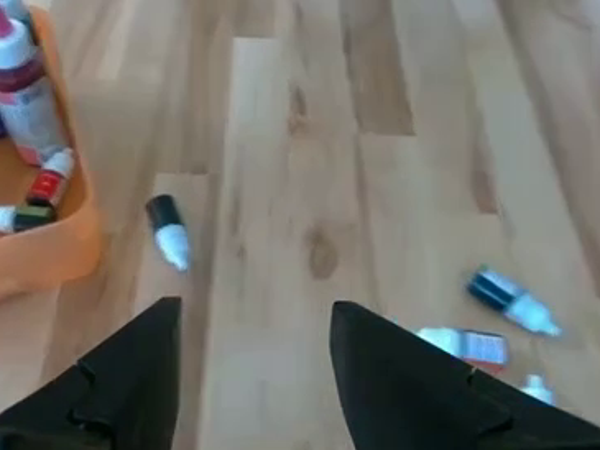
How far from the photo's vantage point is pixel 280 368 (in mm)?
288

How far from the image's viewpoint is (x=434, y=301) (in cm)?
32.3

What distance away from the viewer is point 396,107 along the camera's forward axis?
0.413 m

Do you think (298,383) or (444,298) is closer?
(298,383)

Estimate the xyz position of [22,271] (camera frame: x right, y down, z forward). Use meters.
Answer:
(-0.151, 0.026, 0.271)

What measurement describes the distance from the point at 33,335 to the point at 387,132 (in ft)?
0.897

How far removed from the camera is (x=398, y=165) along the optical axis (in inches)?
14.99

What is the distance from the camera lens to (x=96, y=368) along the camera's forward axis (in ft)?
0.225

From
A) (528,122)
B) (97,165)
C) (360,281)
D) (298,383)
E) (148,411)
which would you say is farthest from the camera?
(528,122)

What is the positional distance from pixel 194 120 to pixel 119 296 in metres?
0.149

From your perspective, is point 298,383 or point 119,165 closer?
point 298,383

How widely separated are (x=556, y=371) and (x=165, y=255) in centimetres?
22.8

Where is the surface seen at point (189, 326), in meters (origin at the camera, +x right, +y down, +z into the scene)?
(-0.063, 0.057, 0.295)

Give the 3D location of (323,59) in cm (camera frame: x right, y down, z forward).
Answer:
(1.7, -13.2, 43.7)

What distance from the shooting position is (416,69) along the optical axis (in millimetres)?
440

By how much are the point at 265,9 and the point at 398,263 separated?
10.52 inches

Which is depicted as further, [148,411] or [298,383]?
[298,383]

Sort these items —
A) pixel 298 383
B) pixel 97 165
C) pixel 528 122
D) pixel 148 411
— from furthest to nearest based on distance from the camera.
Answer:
pixel 528 122, pixel 97 165, pixel 298 383, pixel 148 411

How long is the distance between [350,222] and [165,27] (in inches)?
9.49

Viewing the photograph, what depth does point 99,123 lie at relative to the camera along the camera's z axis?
1.227 feet

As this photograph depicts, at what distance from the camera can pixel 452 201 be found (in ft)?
1.205

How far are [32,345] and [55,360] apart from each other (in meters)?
0.017

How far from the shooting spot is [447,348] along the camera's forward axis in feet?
0.953
